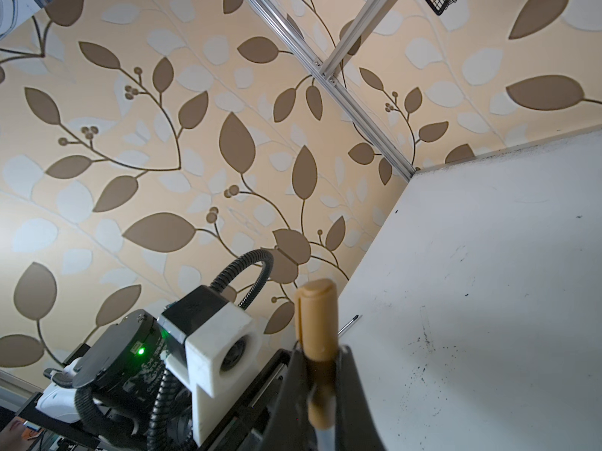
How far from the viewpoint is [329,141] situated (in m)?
0.802

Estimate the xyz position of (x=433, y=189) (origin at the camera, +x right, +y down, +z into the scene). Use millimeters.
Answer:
(370, -94, 674)

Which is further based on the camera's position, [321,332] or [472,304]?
[472,304]

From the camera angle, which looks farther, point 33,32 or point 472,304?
point 33,32

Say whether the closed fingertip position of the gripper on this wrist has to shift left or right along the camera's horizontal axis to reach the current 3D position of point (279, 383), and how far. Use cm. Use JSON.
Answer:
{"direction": "left", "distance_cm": 2.1}

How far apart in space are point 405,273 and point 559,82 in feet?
1.420

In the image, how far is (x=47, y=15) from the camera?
1.946 feet

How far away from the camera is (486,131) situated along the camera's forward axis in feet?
1.858

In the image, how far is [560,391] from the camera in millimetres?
259

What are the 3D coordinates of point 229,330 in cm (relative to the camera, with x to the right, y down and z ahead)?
(-3.6, 5.1, 13.5)

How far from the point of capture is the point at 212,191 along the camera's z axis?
0.704 metres

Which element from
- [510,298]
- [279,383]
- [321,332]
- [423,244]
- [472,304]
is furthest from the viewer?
[423,244]

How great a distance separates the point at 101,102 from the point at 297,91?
493 millimetres

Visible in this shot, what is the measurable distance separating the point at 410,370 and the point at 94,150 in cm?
80.2

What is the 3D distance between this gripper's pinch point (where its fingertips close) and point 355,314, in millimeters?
567

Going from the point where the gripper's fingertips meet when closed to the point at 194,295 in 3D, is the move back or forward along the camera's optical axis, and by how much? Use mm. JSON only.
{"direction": "forward", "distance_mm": 58}

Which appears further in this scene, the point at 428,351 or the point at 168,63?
the point at 168,63

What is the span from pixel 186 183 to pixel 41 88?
33.7cm

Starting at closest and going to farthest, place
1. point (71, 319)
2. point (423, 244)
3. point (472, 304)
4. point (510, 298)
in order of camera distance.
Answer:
point (510, 298) → point (472, 304) → point (423, 244) → point (71, 319)

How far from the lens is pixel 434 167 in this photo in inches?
29.53

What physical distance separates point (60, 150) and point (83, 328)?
382mm

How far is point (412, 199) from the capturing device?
73.1cm

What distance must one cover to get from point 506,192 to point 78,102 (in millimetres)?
950

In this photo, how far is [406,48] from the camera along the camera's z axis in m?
0.547

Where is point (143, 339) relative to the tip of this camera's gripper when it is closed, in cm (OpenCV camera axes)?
(-12.1, 3.0, 10.2)

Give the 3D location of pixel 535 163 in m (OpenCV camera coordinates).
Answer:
(0.457, -0.113, 0.456)

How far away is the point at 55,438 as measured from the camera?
36.7cm
